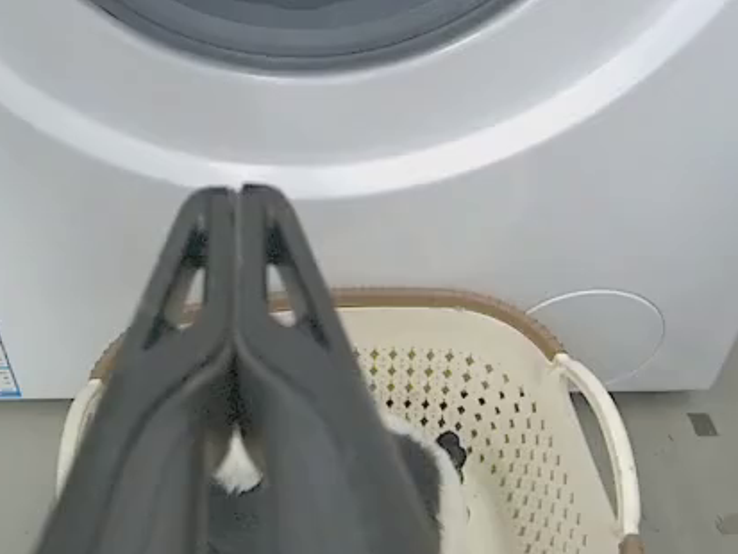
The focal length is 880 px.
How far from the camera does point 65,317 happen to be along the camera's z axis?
60.0cm

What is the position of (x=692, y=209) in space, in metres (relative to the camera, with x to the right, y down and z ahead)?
(0.199, -0.043, 0.566)

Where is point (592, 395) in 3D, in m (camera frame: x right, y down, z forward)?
(0.125, 0.066, 0.527)

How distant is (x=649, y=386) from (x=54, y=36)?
0.50m

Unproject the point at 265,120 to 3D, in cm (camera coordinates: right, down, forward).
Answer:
(-6.2, -9.3, 51.3)

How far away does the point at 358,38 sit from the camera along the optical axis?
48.0 cm

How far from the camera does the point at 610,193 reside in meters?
0.55

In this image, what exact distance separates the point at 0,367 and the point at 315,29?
0.35 m

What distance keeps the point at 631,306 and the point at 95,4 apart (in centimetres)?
40.8

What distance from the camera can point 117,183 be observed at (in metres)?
0.52

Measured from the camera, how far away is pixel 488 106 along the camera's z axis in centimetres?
51.5

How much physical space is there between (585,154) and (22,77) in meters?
0.33

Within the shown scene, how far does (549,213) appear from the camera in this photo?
1.831 ft

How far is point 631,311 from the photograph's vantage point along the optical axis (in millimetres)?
632

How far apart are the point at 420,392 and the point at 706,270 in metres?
0.21

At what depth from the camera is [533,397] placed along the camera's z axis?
588mm

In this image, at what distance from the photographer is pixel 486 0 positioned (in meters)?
0.47

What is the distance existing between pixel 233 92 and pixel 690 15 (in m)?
0.25
